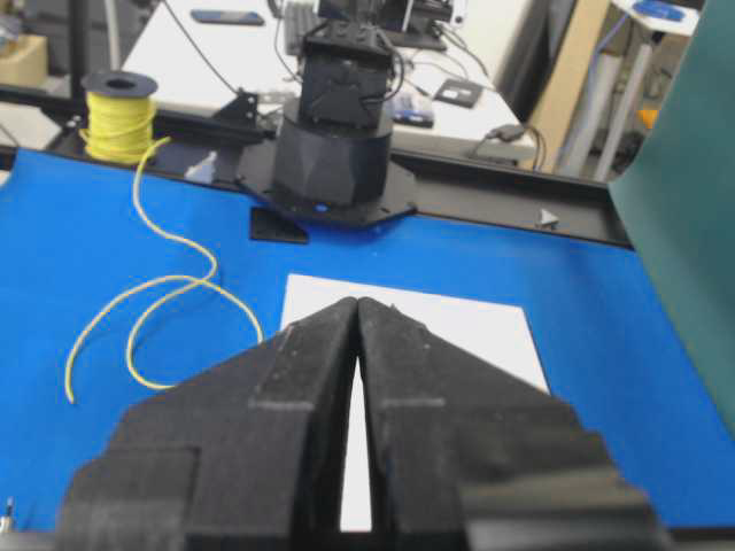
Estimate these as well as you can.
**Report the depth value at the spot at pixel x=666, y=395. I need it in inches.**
~23.4 in

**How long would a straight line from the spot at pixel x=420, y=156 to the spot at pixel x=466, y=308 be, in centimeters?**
~29.9 cm

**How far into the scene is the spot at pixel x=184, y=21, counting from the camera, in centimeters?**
~130.7 cm

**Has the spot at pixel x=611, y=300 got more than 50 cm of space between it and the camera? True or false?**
true

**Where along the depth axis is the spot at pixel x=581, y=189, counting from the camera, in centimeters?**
~90.7 cm

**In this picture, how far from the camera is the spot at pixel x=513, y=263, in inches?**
~29.0 in

